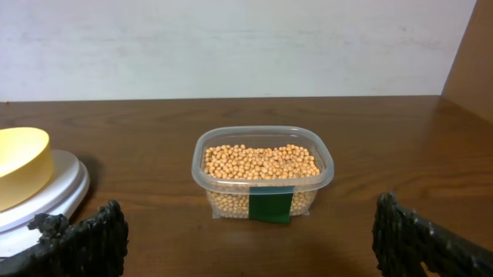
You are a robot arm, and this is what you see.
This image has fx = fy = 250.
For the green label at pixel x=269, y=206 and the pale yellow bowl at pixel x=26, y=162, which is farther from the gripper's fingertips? the pale yellow bowl
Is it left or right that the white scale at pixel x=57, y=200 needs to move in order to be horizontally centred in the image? right
